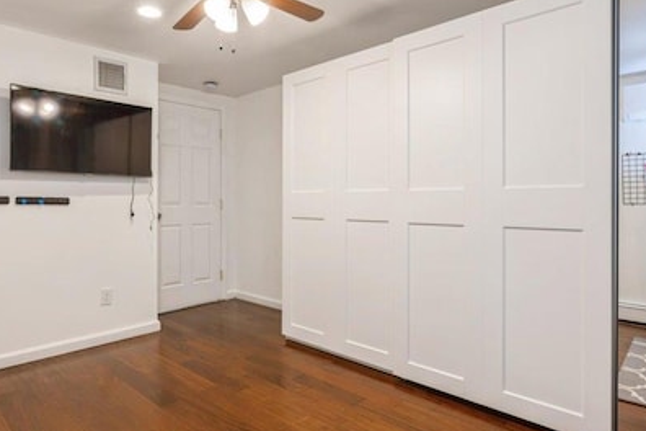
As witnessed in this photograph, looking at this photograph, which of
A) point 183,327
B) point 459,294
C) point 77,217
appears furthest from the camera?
point 183,327

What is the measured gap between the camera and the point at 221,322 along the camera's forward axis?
4168 millimetres

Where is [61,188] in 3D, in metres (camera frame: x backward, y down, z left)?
(-3.15, -0.21, 2.09)

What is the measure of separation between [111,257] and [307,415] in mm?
2152

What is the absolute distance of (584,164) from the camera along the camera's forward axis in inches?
86.5

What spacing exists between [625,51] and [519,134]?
0.57 meters

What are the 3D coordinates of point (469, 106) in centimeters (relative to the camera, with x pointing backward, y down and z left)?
(-256, -64, -83)

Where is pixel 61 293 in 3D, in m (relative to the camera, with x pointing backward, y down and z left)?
(-3.16, 0.61, 2.08)

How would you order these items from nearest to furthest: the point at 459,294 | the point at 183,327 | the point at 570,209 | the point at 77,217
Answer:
the point at 570,209 < the point at 459,294 < the point at 77,217 < the point at 183,327

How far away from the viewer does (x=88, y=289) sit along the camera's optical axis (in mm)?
3327

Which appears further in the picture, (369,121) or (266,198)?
(266,198)

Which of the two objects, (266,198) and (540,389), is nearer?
(540,389)

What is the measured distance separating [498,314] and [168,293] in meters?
3.34

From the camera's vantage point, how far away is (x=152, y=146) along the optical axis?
3.71 metres

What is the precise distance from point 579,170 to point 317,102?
185 centimetres

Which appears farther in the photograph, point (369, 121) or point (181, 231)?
point (181, 231)

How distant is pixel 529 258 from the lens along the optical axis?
2375mm

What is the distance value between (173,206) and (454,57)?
3202 mm

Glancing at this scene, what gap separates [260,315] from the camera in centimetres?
447

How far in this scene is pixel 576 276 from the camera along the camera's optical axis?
2.24 meters

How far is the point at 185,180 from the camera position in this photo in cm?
462

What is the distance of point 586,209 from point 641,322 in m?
0.64

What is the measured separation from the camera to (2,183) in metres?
2.84
